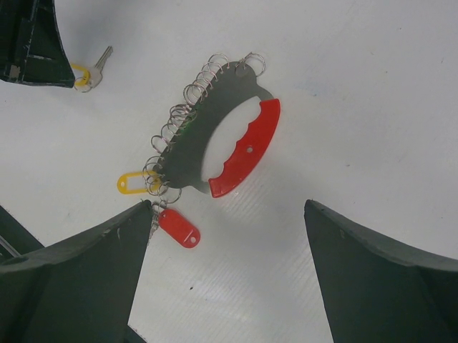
(1) Printed on a clear overhead transparency and flipped over, which side of the red tag at 172,221 would the red curved clip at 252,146 show up on, left or right?
Solution: left
(2) To stop the red tag at 172,221 from being pushed sideways into the red curved clip, which side of the red tag at 172,221 should a stopper go on, left or right, as the camera sees it?
Solution: right
(3) With pixel rows counted downward from the top edge, which has the larger row number, the red tag at 172,221 or the red curved clip?
Solution: the red tag
